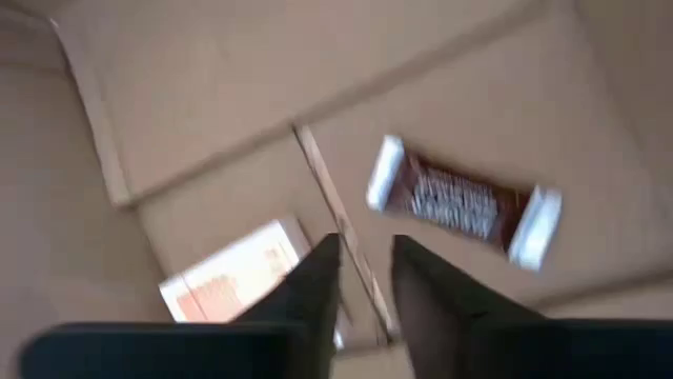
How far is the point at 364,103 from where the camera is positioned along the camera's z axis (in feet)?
0.545

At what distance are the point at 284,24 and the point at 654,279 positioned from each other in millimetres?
202

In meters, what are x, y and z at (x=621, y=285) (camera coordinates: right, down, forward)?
(0.123, 0.040, 0.144)

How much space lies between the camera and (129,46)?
0.694ft

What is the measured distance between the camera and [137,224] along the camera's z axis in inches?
9.08

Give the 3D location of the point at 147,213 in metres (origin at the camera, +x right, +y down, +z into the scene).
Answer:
(-0.125, 0.015, 0.225)

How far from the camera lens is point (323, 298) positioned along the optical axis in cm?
6.5

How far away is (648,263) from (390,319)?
0.372 feet

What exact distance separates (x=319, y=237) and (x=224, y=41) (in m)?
0.120

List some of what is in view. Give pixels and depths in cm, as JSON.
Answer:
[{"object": "orange-and-white card", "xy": [237, 275], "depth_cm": 20.2}, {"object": "brown candy bar", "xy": [462, 206], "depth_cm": 15.9}]

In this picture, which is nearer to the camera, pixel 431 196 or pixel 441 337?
pixel 441 337

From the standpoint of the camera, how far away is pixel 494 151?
150mm

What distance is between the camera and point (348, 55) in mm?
165

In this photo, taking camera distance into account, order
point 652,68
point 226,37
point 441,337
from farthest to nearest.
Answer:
point 226,37
point 652,68
point 441,337

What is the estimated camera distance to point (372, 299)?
0.180 m

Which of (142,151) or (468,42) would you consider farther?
(142,151)

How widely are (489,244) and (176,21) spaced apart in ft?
0.688

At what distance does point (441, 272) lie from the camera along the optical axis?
0.248 ft
